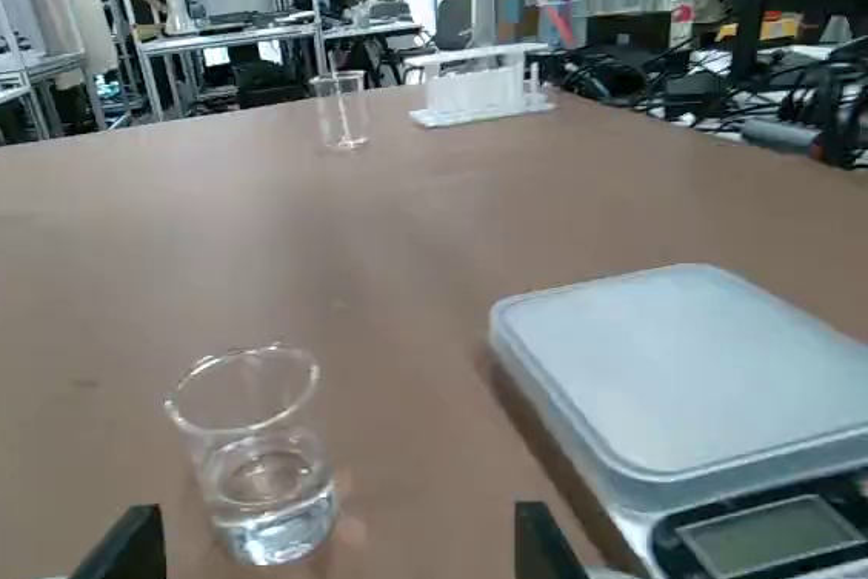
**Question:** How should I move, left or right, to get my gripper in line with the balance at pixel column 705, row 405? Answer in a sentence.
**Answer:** In the photo, the balance at pixel column 705, row 405 is found to the right of the gripper.

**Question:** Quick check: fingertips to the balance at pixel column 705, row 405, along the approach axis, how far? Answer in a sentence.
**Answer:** The fingertips would come level with the balance at pixel column 705, row 405 after a forward move of 8.7 cm.

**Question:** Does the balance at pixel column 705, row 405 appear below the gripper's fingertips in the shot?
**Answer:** No.

